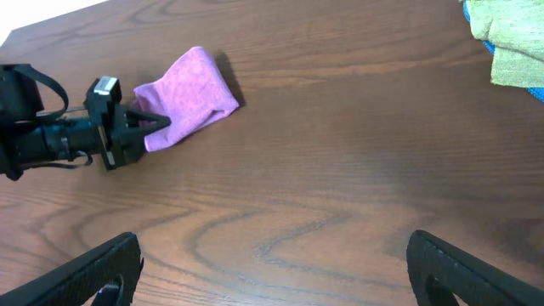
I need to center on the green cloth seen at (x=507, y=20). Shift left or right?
Right.
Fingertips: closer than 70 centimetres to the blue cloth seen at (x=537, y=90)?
Yes.
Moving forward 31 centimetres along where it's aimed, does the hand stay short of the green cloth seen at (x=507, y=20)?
No.
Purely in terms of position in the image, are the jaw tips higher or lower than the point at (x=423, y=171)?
Lower.
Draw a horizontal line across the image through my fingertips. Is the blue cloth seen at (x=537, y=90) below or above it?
Above.
